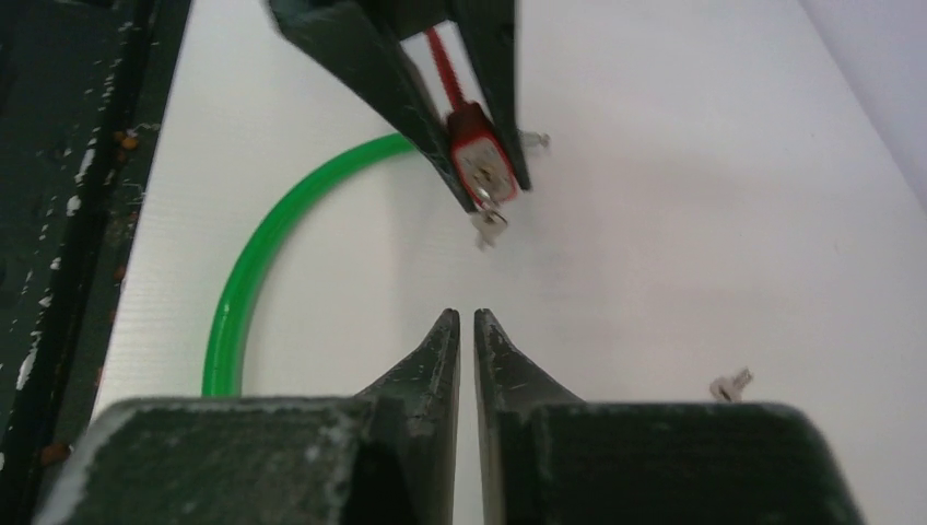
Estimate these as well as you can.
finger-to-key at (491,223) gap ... 5.8 centimeters
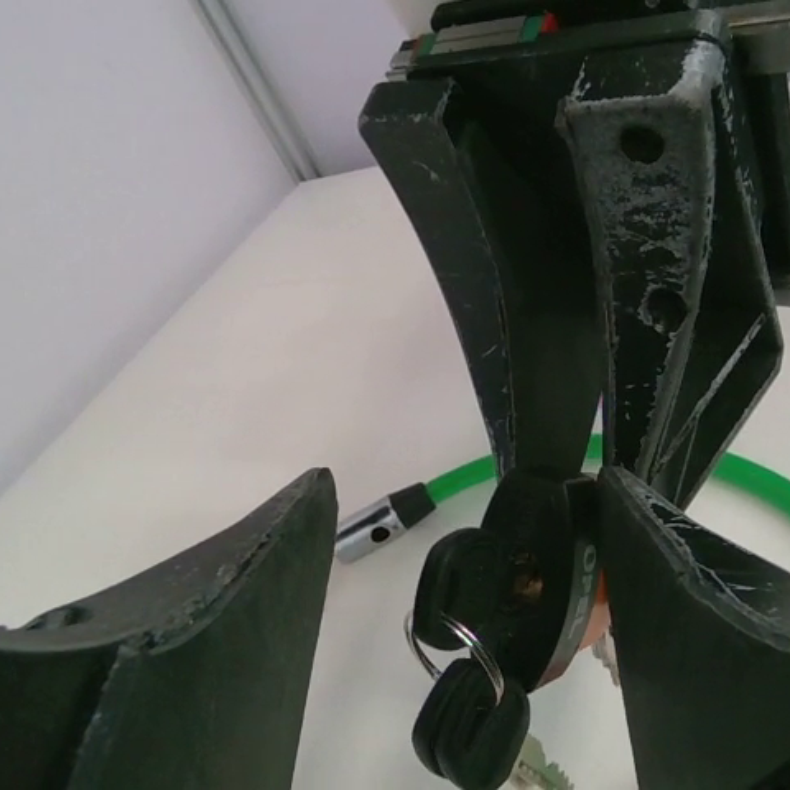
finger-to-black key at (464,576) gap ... 2.6 centimeters
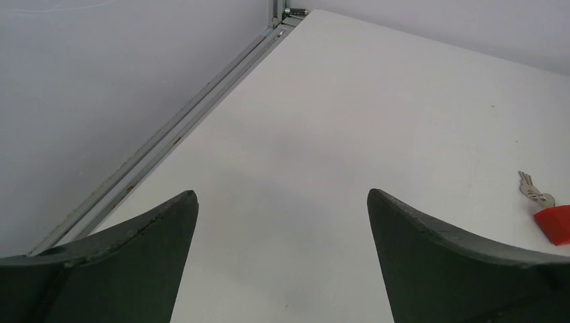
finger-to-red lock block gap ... 26.8 centimeters
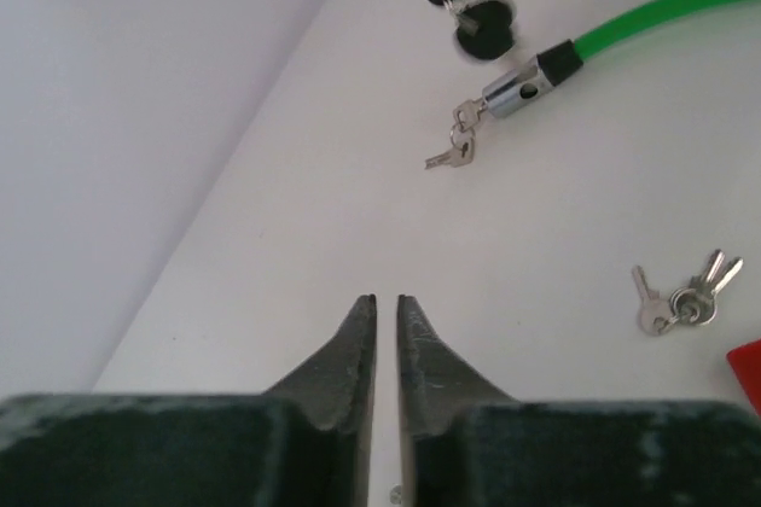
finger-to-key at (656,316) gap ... 12.7 centimeters
